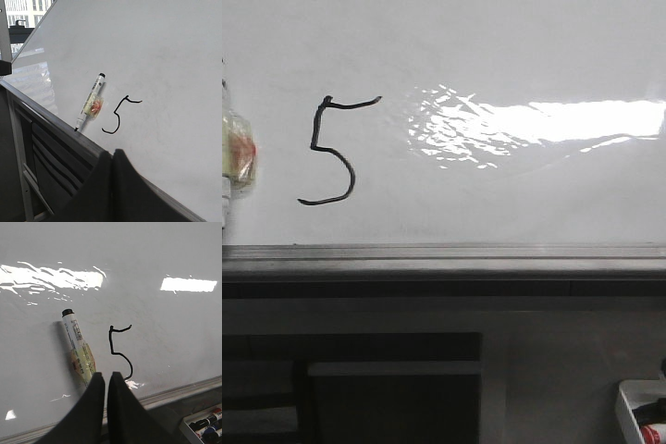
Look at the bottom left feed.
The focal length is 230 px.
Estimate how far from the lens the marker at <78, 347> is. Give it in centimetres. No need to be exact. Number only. 27
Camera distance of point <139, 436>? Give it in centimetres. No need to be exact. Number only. 7
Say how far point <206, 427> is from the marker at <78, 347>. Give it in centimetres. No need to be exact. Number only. 41
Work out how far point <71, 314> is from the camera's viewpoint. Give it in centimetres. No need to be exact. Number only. 27
